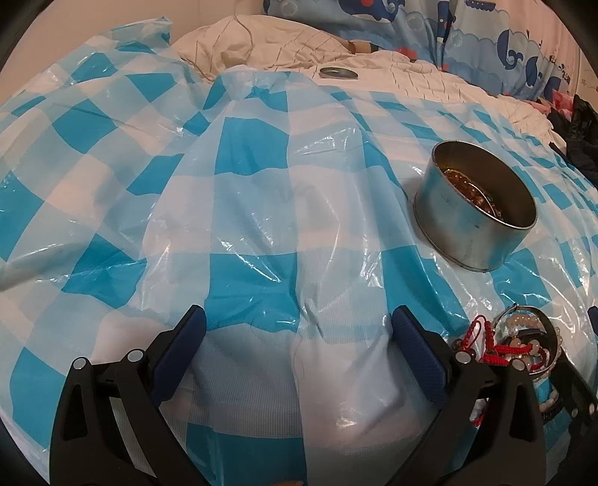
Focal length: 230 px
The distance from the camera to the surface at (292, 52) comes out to 21.8 inches.
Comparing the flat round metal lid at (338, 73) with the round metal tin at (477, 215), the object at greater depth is the flat round metal lid.
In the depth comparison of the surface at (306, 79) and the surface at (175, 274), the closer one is the surface at (175, 274).
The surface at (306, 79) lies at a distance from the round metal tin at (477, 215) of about 12.0 inches.
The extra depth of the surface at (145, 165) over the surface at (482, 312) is 2.8 inches.
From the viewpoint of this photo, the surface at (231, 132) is 6.2 inches away.
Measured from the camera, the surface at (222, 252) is 5.3 inches away.
